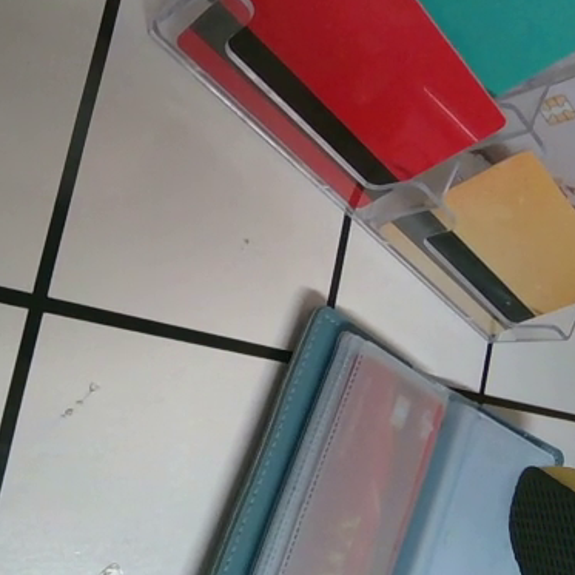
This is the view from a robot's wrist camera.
Query: How much left-right adjustment before the fingers are lined up with the reddish credit card near 338,14?
Result: right by 3.1 cm
